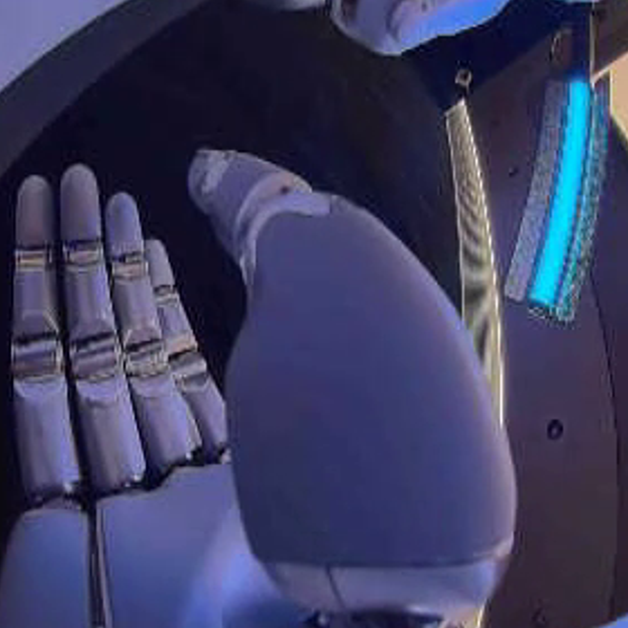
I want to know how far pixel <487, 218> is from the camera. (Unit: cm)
177.5 cm
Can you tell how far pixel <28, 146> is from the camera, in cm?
19.4 cm
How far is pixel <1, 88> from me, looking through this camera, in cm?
11.1 cm
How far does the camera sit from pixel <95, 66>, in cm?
23.7 cm
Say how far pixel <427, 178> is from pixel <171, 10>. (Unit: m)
1.670 m
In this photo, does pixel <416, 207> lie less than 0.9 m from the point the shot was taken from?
nope
